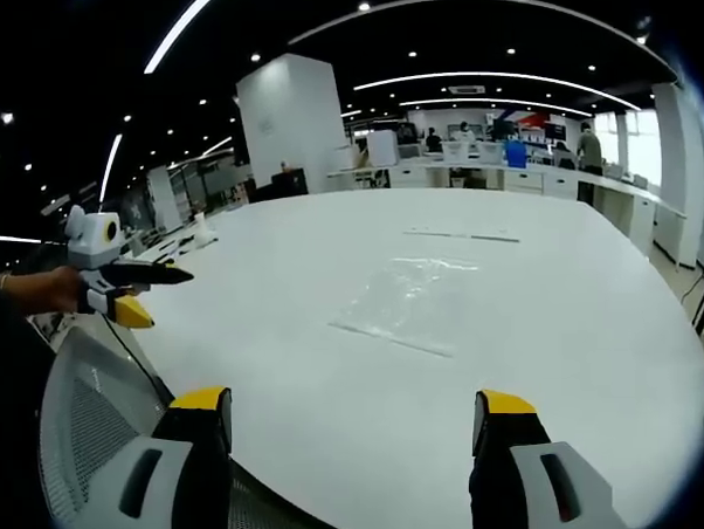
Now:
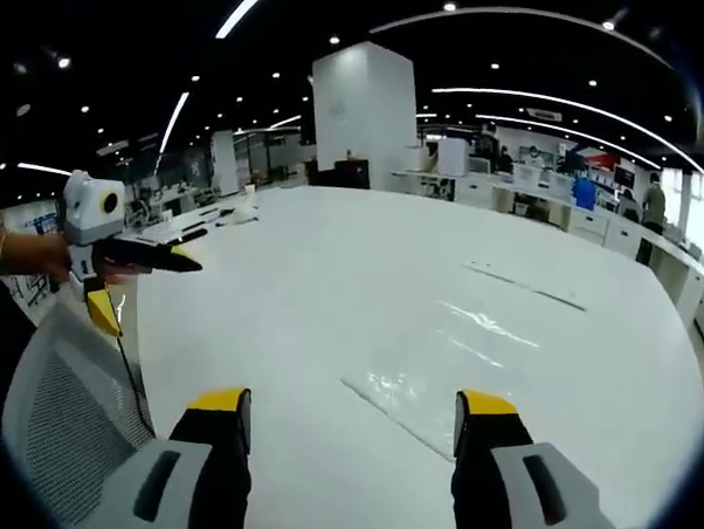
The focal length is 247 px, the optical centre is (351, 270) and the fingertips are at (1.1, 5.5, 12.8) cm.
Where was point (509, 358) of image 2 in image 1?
[461, 292]
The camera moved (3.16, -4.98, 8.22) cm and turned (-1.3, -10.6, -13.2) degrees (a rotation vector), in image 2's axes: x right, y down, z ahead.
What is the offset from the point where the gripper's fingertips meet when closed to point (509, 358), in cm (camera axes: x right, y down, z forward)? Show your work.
Match in image 1: (461, 292)
Lens distortion: too large to triangulate
Depth by eye: about 25.1 cm
Right of the camera: about 20.0 cm
Down from the camera: about 11.1 cm
From the fingertips = (right, down, depth) - fingertips = (20.0, 11.1, 25.1) - (1.1, 5.5, 12.8) = (18.9, 5.6, 12.3) cm
Is that point where the fingertips would close? no
